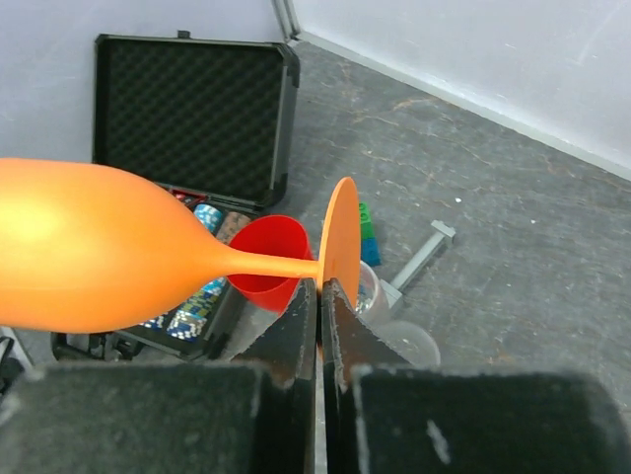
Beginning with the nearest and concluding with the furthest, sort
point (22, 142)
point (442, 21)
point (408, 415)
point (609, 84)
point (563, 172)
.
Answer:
point (408, 415) < point (609, 84) < point (563, 172) < point (442, 21) < point (22, 142)

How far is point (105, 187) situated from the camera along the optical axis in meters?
0.173

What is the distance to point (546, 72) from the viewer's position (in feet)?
1.815

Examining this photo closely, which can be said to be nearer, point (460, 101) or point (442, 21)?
point (442, 21)

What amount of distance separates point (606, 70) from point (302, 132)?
0.427 meters

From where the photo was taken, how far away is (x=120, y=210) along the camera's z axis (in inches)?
6.61

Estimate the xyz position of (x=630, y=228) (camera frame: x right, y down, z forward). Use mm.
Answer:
(384, -10, 505)

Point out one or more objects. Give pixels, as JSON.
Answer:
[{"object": "glass", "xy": [57, 247]}]

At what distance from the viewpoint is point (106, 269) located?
0.529 feet

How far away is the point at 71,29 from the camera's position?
0.626m

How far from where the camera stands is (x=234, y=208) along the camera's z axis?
1.933 ft

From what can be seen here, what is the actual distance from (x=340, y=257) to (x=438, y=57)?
24.23 inches

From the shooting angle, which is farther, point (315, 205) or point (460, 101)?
point (460, 101)

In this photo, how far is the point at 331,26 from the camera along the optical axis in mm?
801

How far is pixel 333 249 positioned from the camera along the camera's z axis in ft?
0.484

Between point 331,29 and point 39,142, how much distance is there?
542 mm

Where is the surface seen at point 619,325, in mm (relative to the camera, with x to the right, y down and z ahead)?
(332, 97, 454)

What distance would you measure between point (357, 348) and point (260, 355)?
0.064 feet
